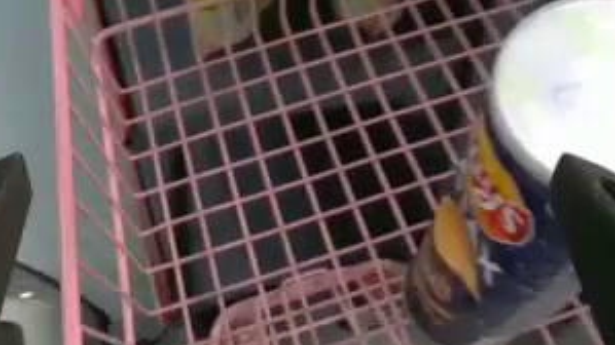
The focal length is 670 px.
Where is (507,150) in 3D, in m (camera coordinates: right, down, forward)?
(0.059, -0.006, 0.209)

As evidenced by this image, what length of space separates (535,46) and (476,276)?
102mm

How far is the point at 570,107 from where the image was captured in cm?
20.5

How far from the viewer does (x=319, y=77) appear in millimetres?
587

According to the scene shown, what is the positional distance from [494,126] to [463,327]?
0.444ft

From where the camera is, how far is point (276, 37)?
591 millimetres

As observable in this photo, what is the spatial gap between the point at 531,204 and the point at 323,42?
0.376 metres

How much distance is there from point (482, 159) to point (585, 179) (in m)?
0.106

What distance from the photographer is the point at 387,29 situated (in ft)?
1.797

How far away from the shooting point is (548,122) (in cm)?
20.5

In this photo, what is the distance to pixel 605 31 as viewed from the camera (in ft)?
0.706

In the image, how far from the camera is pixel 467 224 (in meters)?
0.259

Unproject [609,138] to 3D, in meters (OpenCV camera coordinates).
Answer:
(0.084, -0.009, 0.200)

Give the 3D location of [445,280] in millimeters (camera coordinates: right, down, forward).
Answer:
(59, 47, 301)

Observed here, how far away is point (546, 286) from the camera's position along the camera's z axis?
0.255 meters

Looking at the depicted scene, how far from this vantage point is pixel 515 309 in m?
0.283

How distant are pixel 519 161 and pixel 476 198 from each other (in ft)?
0.130
